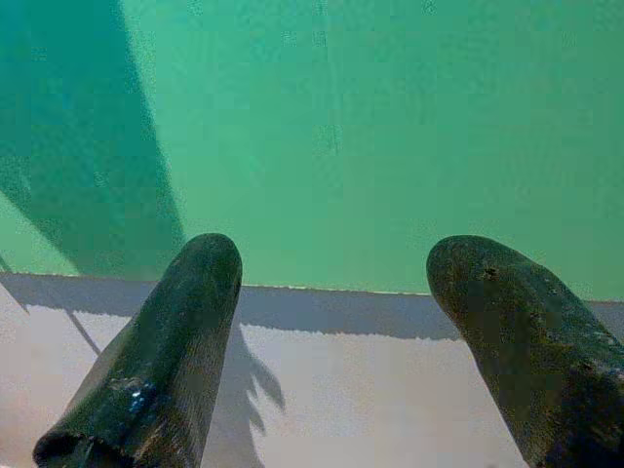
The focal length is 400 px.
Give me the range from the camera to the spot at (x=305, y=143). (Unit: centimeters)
15.5 cm
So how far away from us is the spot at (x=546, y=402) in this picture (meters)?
0.063 m
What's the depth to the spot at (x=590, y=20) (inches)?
4.3 in
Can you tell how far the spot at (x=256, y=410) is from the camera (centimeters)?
30.8 cm
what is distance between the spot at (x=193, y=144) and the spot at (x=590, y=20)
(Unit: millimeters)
143 mm
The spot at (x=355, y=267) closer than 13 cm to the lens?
Nope
